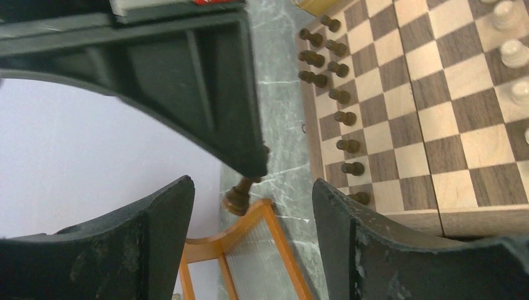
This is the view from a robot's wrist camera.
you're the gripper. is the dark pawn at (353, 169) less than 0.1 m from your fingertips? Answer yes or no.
No.

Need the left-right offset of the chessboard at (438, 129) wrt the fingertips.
Right: 0.164 m.

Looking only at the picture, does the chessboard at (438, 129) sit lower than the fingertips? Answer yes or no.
No.

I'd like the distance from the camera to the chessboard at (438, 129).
0.243 m.

